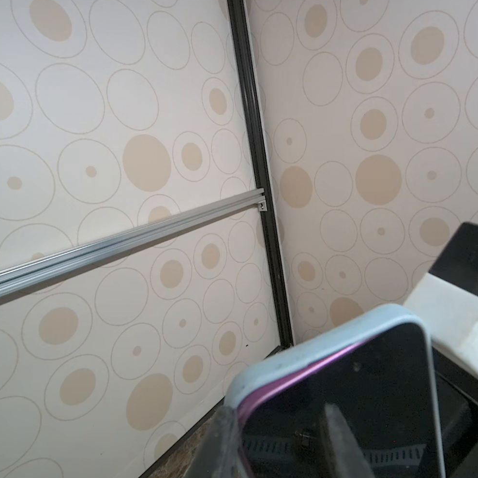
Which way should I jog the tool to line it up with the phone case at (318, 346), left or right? Easy: right.
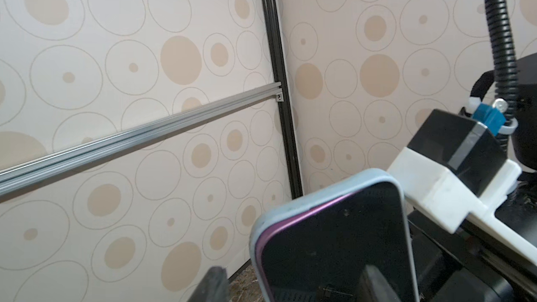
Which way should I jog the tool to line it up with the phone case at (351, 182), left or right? Easy: right.
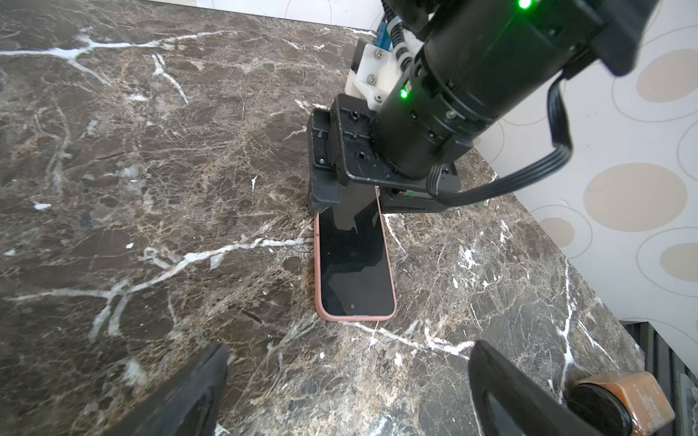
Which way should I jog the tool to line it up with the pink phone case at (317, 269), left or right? Easy: left.
